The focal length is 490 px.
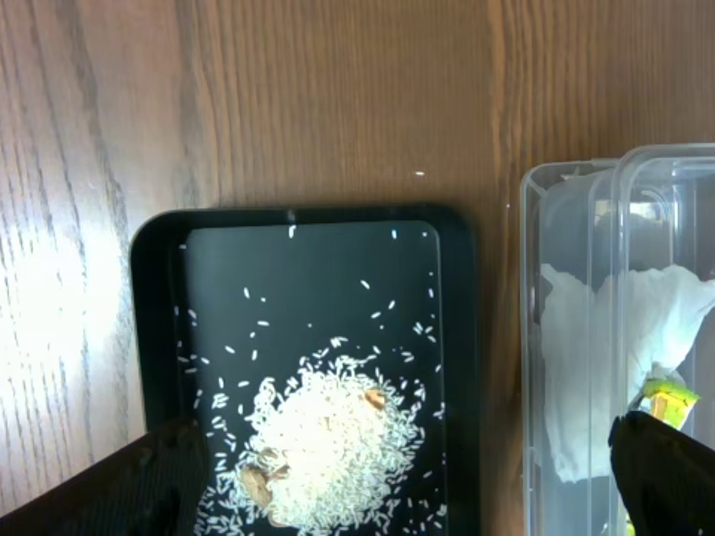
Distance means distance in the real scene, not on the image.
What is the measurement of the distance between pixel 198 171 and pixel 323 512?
9.25 inches

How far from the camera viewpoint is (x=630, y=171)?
8.82 inches

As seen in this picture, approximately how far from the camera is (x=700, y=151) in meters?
0.232

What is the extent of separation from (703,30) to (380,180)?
0.922 ft

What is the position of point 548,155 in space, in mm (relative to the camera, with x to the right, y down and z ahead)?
(137, -80, 333)

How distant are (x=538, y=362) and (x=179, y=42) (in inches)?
12.21

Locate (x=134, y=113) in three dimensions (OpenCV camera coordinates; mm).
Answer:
(-130, -90, 296)

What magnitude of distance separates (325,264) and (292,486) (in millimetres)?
147

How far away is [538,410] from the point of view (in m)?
0.336

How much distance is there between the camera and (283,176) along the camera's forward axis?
12.22 inches

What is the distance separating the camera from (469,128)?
32.4 cm

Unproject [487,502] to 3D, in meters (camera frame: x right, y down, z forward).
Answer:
(0.096, 0.173, 0.346)

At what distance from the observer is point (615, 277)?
24.1 centimetres

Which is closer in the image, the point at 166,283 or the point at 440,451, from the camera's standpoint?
the point at 166,283

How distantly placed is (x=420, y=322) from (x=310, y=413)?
0.094 m

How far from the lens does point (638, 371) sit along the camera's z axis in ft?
1.053

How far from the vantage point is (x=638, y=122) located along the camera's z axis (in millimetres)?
341

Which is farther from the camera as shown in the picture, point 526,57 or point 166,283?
point 526,57

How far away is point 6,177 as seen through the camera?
29.1 cm

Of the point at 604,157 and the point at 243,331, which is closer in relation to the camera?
the point at 243,331

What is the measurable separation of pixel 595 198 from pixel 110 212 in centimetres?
30.1
